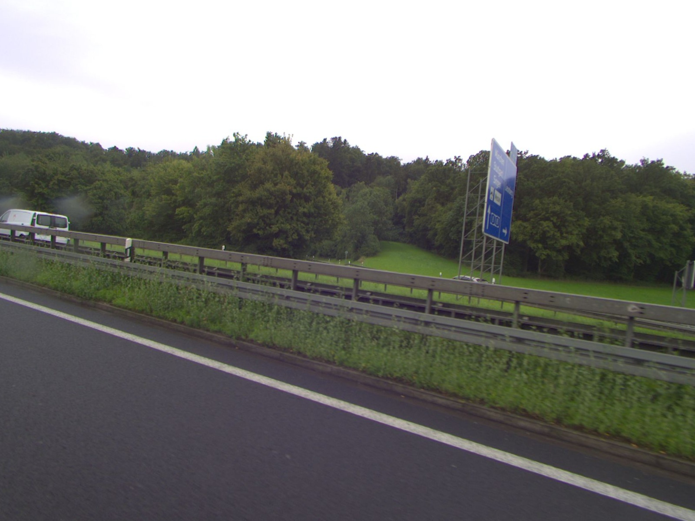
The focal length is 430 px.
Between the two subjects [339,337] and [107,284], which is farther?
[107,284]

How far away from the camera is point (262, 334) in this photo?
7280mm

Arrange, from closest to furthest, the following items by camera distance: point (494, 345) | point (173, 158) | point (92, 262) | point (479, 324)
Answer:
point (494, 345) → point (479, 324) → point (92, 262) → point (173, 158)

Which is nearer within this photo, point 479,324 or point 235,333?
point 479,324

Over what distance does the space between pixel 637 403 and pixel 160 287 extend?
8591 millimetres

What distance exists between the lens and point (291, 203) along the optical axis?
36.2 metres

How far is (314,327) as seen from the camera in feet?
24.4

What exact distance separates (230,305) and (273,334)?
1.25 m

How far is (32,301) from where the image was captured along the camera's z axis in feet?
29.5

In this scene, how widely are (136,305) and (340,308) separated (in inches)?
187

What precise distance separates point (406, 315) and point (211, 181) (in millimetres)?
39385

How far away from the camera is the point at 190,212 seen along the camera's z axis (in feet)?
172

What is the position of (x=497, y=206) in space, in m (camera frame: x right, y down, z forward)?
(7.10, -2.45, 20.78)

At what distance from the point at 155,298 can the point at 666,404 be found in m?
8.54

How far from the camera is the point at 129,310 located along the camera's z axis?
29.8ft

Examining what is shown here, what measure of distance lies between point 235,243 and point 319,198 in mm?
12325

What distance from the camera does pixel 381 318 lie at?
6902 mm

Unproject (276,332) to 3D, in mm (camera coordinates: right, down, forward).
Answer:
(-1247, 1202, 7363)

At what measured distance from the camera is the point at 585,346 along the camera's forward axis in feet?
18.3

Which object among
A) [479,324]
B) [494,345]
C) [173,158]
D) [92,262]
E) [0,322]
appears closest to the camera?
[494,345]

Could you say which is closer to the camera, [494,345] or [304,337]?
[494,345]

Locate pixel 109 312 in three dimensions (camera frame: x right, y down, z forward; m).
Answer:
(-5.30, 1.11, 9.28)

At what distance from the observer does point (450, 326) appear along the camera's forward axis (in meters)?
6.45
